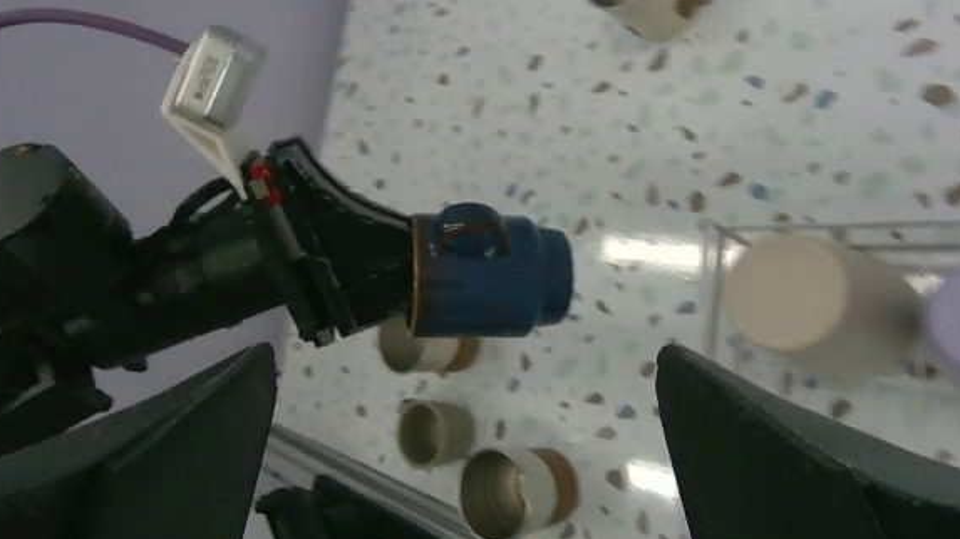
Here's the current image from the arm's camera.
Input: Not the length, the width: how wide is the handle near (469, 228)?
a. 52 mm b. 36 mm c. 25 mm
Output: b
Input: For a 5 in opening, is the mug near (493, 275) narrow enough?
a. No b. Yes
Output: b
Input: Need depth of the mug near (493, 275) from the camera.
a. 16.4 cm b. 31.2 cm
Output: b
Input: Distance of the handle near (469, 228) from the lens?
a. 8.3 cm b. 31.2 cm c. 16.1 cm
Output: b
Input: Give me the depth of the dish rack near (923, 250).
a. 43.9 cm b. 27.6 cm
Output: a
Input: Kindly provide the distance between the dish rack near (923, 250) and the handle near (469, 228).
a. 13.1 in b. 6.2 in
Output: a
